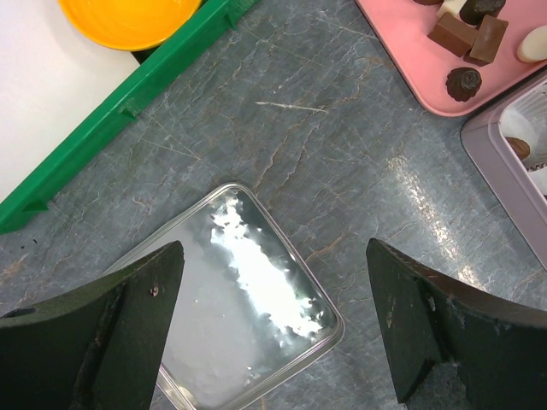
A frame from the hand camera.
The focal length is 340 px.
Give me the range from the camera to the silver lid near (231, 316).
roughly 32.6 centimetres
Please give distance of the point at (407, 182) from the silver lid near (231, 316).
roughly 21.1 centimetres
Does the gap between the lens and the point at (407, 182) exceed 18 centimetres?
yes
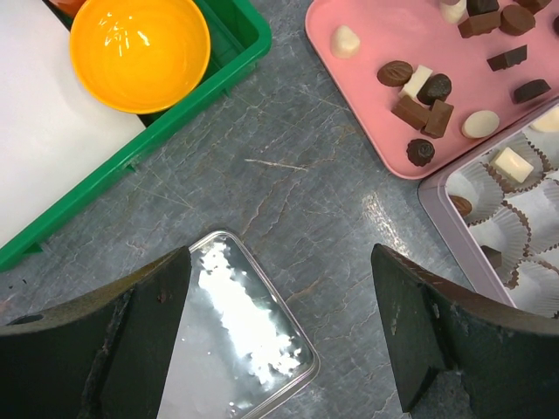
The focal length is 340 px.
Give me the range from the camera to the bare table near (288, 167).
roughly 36.5 centimetres
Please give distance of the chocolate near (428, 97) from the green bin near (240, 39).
roughly 20.6 centimetres
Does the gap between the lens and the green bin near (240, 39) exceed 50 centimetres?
no
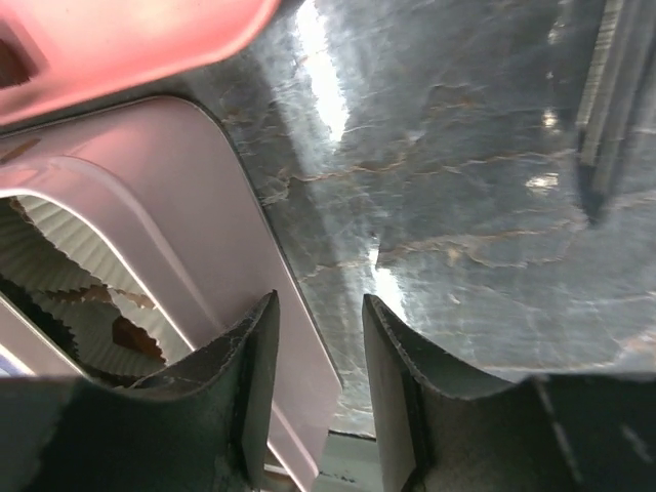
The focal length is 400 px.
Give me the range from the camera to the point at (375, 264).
roughly 15.3 centimetres
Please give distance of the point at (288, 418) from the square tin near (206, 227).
roughly 8.9 centimetres
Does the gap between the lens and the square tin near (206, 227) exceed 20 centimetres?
no
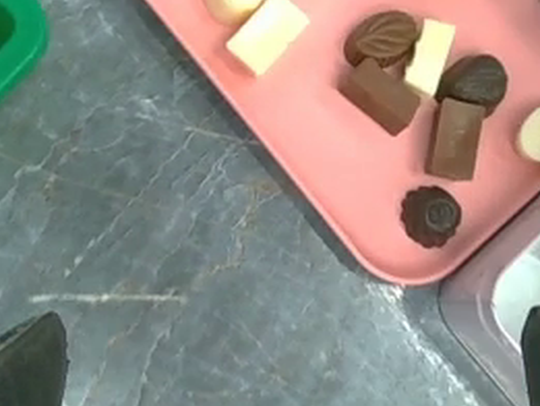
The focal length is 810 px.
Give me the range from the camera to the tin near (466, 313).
roughly 35.8 centimetres
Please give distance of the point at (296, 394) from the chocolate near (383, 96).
roughly 14.2 centimetres
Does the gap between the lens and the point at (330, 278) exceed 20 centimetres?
yes
